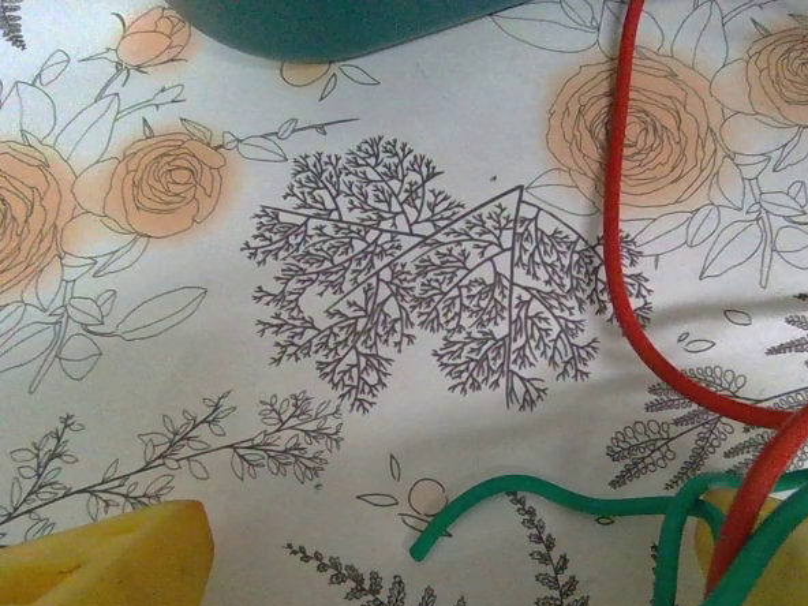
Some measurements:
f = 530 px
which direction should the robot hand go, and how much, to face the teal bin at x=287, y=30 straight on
Left by 3.3 cm, up by 8.0 cm.

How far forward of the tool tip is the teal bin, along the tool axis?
About 5.4 cm.

